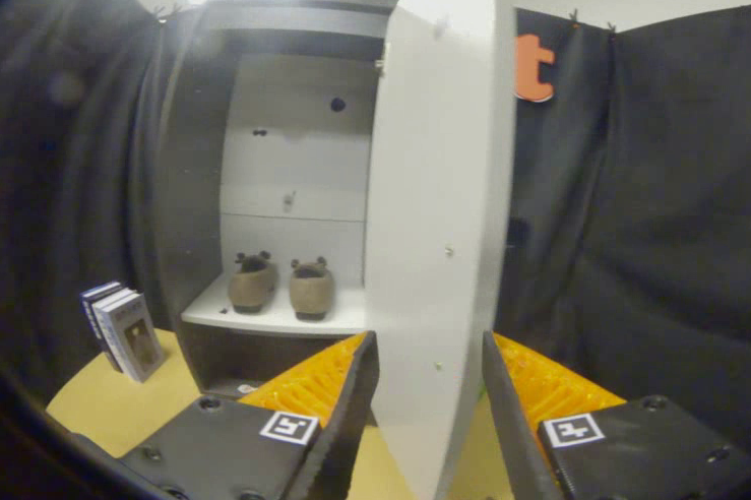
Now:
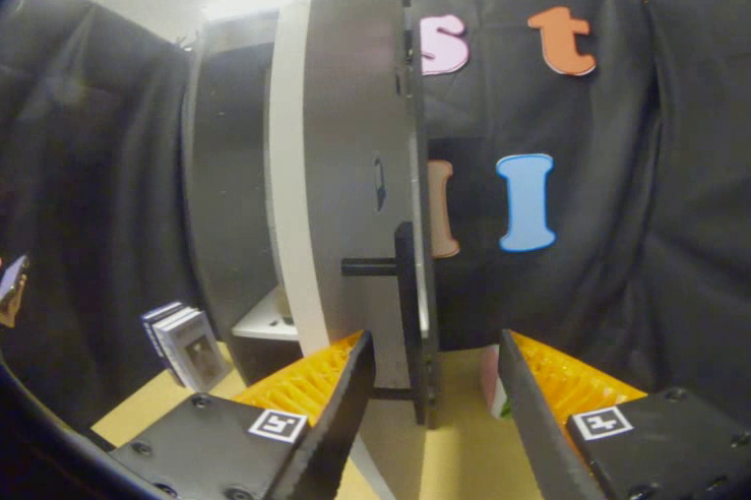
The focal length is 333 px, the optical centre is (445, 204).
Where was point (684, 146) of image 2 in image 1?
[625, 177]
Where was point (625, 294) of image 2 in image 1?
[554, 308]
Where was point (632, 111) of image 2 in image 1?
[581, 141]
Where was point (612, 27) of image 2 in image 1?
[576, 60]
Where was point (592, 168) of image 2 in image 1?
[535, 189]
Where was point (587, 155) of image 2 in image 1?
[533, 178]
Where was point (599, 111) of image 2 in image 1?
[549, 137]
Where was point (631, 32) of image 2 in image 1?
[593, 66]
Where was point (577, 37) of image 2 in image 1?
[541, 65]
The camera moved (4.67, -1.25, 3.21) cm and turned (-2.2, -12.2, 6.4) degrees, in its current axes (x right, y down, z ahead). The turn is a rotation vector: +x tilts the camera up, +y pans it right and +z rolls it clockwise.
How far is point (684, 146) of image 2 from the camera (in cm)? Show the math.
Match in image 1: (625, 177)
Lens distortion: too large to triangulate
Estimated depth ≈ 62.0 cm
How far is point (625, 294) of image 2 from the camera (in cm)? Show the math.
Match in image 1: (554, 308)
Lens distortion: too large to triangulate
Estimated depth ≈ 83.5 cm
